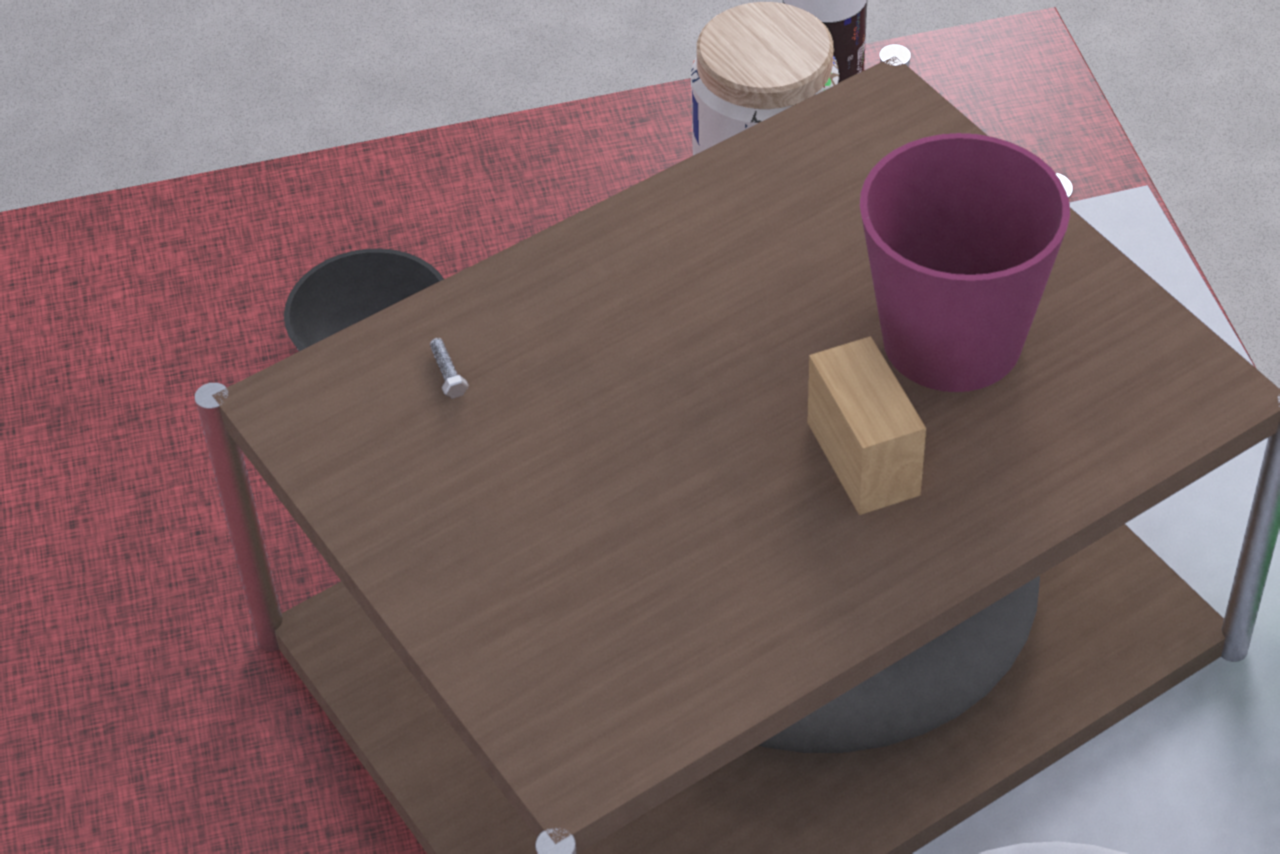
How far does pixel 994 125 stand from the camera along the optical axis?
1.437m

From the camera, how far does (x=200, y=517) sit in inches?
49.96

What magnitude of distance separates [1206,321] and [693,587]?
44.7 centimetres

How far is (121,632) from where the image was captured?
1224mm

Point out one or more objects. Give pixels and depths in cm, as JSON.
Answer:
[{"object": "bolt", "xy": [448, 370], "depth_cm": 107.5}, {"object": "block", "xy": [865, 425], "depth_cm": 100.1}]

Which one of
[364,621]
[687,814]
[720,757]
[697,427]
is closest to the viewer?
[720,757]

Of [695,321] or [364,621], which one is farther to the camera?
[364,621]

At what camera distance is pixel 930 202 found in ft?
3.509

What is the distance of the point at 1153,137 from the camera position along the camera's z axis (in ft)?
8.201

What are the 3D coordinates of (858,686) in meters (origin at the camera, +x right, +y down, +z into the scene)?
(0.101, 0.120, 1.162)

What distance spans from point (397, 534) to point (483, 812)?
169mm

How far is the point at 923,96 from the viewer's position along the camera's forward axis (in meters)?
1.188

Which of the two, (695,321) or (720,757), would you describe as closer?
(720,757)

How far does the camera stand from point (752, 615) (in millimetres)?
995

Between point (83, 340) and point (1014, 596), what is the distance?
52.1 cm

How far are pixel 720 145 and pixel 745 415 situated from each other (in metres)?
0.167

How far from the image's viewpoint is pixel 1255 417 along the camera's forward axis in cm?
105.2

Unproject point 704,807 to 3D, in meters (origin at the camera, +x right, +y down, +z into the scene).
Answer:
(0.029, 0.171, 1.130)
